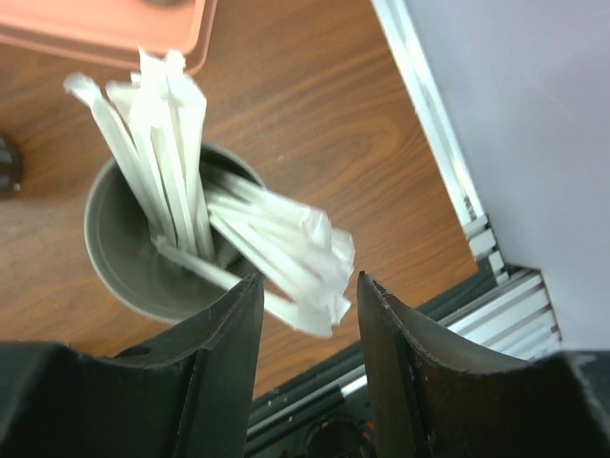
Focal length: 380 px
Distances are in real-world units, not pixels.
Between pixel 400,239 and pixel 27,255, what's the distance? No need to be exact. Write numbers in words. thirty-six centimetres
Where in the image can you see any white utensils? 277,239
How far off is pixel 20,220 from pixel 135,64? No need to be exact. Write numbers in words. seventeen centimetres
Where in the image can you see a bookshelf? no bookshelf in this image
